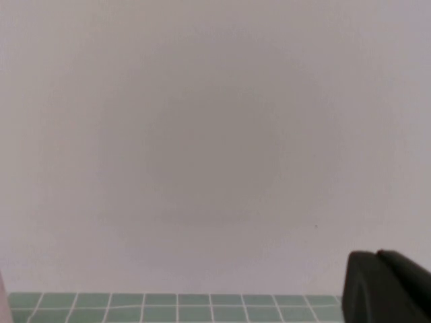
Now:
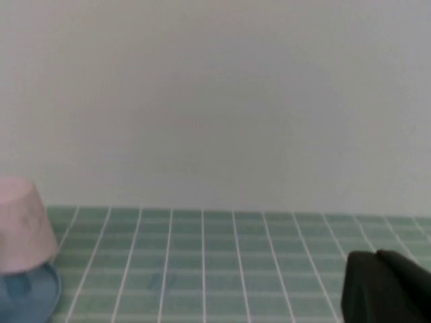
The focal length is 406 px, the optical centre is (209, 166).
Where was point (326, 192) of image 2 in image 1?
[305, 272]
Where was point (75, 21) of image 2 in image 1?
[54, 102]
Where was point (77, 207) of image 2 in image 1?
[42, 294]
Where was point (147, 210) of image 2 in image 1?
[117, 295]
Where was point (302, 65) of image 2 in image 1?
[272, 143]
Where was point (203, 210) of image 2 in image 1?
[177, 294]
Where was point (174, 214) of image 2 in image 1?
[146, 299]
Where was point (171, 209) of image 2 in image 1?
[144, 294]
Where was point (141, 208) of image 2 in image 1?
[111, 294]
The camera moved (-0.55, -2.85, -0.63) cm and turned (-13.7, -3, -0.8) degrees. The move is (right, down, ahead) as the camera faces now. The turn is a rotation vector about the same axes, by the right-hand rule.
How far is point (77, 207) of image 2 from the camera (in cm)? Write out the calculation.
In image 1: (42, 294)
Lens distortion: small
Corrected for the turn = (42, 294) rotated by (13.7, 3, 0.8) degrees = (72, 189)
Disparity in y = 189 − 207 = -18 px
Pixels from centre = 189 − 166 = 23 px
Depth = (focal length × move down − pixels from centre × move ahead) ÷ disparity = (406 × (-2.85) − 23 × (-0.63)) ÷ (-18) = (-1157.1 − (-14.49)) ÷ (-18) = -1142.61 ÷ (-18) = 63.5 cm
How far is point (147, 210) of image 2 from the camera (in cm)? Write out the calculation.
In image 1: (117, 295)
Lens distortion: small
Corrected for the turn = (117, 295) rotated by (13.7, 3, 0.8) degrees = (142, 192)
Disparity in y = 192 − 210 = -18 px
Pixels from centre = 192 − 166 = 26 px
Depth = (focal length × move down − pixels from centre × move ahead) ÷ disparity = (406 × (-2.85) − 26 × (-0.63)) ÷ (-18) = (-1157.1 − (-16.38)) ÷ (-18) = -1140.72 ÷ (-18) = 63.4 cm
